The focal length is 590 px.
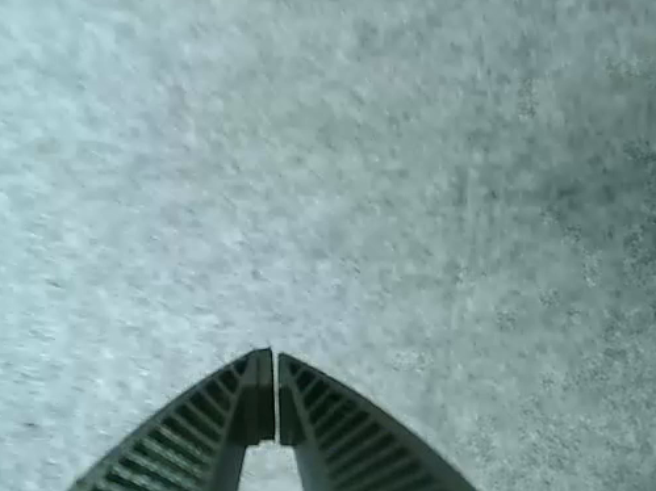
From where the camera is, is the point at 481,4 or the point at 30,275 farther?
the point at 30,275

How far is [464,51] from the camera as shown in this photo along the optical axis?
0.28 metres

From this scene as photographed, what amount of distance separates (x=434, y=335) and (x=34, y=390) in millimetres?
228

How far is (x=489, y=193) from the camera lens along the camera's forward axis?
10.64 inches

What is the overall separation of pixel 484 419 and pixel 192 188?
0.599 ft

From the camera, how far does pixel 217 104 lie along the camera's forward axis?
1.010 ft

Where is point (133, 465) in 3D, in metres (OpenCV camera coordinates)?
(-0.031, 0.035, 0.093)

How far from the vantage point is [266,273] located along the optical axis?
29.7 cm

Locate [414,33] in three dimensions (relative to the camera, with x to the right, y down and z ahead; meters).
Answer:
(0.040, -0.098, 0.282)

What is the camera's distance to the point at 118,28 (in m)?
0.32

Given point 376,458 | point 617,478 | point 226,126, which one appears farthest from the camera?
point 226,126

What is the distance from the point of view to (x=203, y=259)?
307 mm

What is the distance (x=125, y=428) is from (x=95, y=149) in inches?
6.07

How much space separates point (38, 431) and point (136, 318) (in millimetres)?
91

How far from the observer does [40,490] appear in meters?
0.33

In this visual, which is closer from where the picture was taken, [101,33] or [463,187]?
[463,187]

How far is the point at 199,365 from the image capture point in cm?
30.5

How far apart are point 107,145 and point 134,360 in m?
0.12

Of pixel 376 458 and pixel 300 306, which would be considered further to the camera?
pixel 300 306

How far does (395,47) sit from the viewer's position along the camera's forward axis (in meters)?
0.28

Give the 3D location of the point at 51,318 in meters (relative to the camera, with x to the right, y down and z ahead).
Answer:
(-0.157, 0.041, 0.331)

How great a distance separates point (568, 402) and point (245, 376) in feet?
0.60

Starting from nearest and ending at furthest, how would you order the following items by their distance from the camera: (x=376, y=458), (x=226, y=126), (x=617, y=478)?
1. (x=376, y=458)
2. (x=617, y=478)
3. (x=226, y=126)
